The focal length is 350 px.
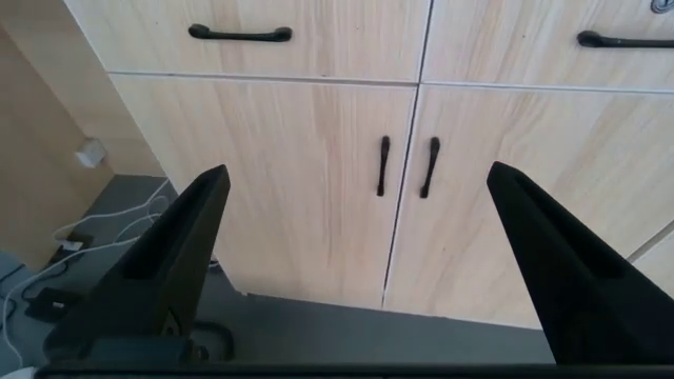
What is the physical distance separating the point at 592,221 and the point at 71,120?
168.6 cm

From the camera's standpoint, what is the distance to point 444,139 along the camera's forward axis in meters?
0.522

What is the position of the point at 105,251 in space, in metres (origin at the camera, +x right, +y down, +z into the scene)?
(-0.890, 0.236, 1.311)

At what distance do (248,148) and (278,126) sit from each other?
81 millimetres

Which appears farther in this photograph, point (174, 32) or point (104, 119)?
point (104, 119)

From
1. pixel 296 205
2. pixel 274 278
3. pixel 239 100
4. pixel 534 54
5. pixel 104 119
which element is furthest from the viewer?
pixel 104 119

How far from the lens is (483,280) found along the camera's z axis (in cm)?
85.2

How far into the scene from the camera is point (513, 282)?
2.746 ft

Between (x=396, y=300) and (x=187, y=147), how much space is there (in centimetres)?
71.7

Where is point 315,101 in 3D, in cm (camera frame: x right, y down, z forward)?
(-3.1, -12.7, 49.5)

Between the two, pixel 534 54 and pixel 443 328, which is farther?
pixel 443 328

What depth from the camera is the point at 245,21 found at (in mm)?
416

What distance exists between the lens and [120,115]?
125.9 centimetres

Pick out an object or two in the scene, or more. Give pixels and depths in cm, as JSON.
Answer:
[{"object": "cabinet doors", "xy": [315, 190], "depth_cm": 65.0}]

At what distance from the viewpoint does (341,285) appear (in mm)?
976

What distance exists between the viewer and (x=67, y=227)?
135.3 cm

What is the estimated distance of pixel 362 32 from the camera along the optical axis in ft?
1.350

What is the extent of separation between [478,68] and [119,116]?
50.77 inches
